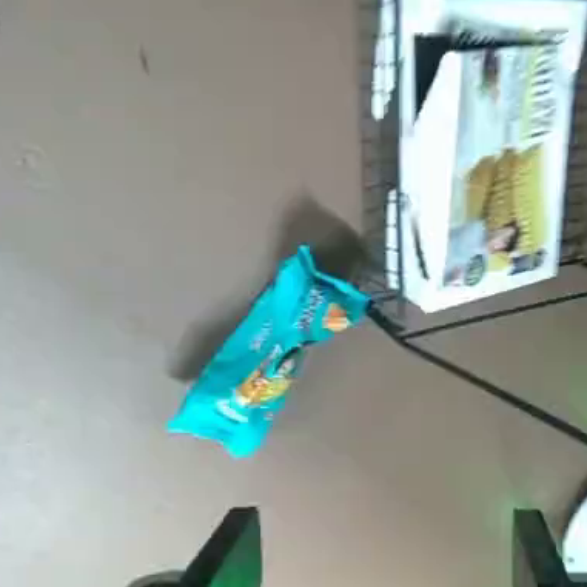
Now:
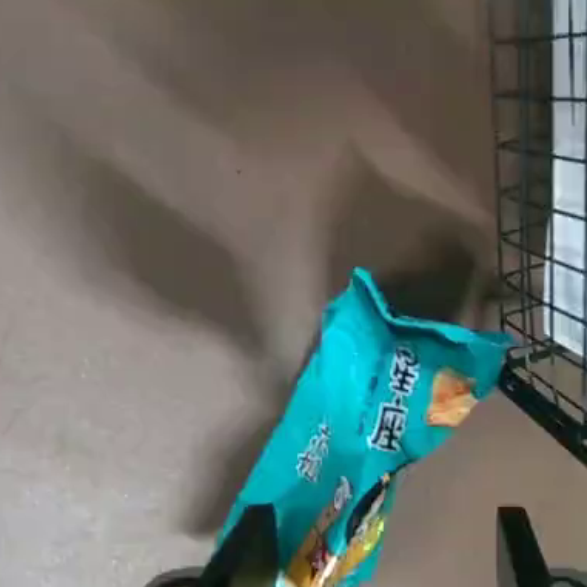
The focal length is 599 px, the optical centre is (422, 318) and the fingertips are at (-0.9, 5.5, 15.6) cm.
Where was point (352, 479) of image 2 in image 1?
[282, 343]
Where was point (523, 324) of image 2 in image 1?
[379, 280]
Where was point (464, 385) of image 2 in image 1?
[344, 313]
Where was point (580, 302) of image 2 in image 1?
[399, 267]
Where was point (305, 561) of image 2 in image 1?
[249, 383]
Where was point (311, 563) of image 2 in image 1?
[253, 383]
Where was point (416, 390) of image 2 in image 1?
[320, 308]
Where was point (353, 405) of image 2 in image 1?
[288, 308]
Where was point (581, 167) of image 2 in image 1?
[396, 205]
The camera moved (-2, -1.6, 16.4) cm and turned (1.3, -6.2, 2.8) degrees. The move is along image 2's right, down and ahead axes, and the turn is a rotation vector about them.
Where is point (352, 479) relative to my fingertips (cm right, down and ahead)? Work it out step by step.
Same point in image 1: (282, 343)
Lens distortion: small
With the camera's turn undone = (282, 343) rotated by (-1.3, 6.2, -2.8) degrees = (350, 361)
Shift in y = 361 − 479 = -118 px
Pixels from centre = 361 − 318 = 43 px
Depth = (focal length × move down − pixels from centre × move ahead) ÷ shift = (599 × (-1.6) − 43 × 16.4) ÷ (-118) = (-958.4 − 705.2) ÷ (-118) = -1663.6 ÷ (-118) = 14.1 cm
Right of the camera = (x − centre x) × depth ÷ focal length = (352 − 422) × 14.1 ÷ 599 = -1.6 cm
Down from the camera = (y − centre y) × depth ÷ focal length = (479 − 318) × 14.1 ÷ 599 = 3.8 cm
From the fingertips = (right, down, depth) − fingertips = (-1.6, 3.8, 14.1) − (-0.9, 5.5, 15.6) = (-0.7, -1.7, -1.5) cm
Between the fingers? no
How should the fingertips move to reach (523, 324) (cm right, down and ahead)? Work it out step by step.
Same point in image 1: (379, 280)
Lens distortion: small
With the camera's turn undone = (379, 280) rotated by (-1.3, 6.2, -2.8) degrees = (442, 294)
Shift in x = 442 − 523 = -81 px
Pixels from centre = 442 − 422 = 20 px
Depth = (focal length × move right − pixels from centre × move ahead) ÷ shift = (599 × (-2) − 20 × 16.4) ÷ (-81) = (-1198 − 328) ÷ (-81) = -1526 ÷ (-81) = 18.8 cm
Right of the camera = (x − centre x) × depth ÷ focal length = (523 − 422) × 18.8 ÷ 599 = 3.2 cm
Down from the camera = (y − centre y) × depth ÷ focal length = (324 − 318) × 18.8 ÷ 599 = 0.2 cm
From the fingertips = (right, down, depth) − fingertips = (3.2, 0.2, 18.8) − (-0.9, 5.5, 15.6) = (4.1, -5.3, 3.2) cm
Between the fingers? no
